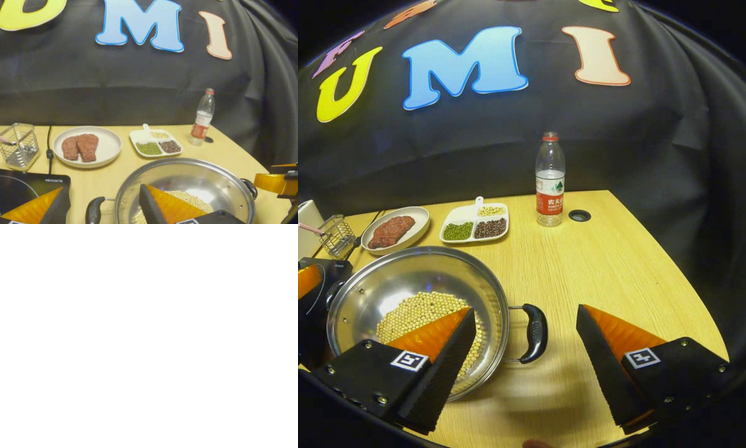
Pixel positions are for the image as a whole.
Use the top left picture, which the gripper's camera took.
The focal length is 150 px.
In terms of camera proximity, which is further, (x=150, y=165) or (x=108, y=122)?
(x=108, y=122)

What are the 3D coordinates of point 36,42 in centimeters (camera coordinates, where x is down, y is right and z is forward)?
(-31.9, -38.5, 38.8)

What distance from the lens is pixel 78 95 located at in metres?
0.519

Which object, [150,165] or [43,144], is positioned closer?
[150,165]

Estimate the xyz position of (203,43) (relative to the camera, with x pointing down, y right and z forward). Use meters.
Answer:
(-0.371, 0.293, 0.632)

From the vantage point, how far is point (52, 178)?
221mm

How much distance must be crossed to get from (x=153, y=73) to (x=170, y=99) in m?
0.149

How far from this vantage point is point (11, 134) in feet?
0.960

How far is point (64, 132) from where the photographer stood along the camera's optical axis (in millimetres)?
438

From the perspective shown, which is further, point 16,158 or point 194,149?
point 194,149

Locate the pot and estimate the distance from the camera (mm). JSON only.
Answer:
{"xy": [214, 185], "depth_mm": 301}

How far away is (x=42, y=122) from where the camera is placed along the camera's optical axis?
500 mm

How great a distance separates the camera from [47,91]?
1.538 feet

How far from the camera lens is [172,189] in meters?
0.300

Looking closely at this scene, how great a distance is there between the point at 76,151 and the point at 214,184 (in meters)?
0.392

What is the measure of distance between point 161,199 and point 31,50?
630 mm

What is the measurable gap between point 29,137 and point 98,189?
26.4cm

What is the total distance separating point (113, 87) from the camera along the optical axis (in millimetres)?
558
